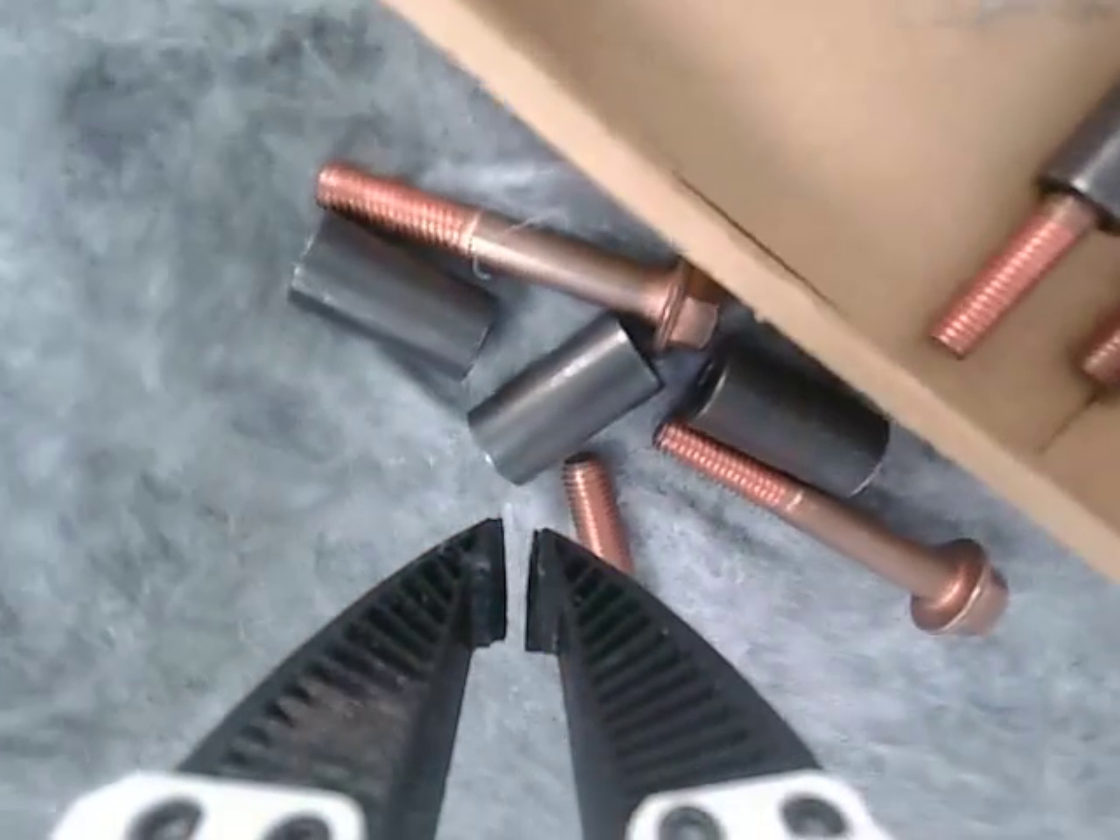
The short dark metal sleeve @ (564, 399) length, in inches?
Estimated 1.3 inches.
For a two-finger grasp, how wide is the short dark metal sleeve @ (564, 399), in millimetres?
That'd be about 17 millimetres.
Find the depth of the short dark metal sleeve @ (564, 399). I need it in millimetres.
142 millimetres, roughly.
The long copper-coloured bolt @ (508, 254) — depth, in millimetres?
Looks like 140 millimetres.
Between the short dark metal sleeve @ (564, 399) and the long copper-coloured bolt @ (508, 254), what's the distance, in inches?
Looks like 1.1 inches.
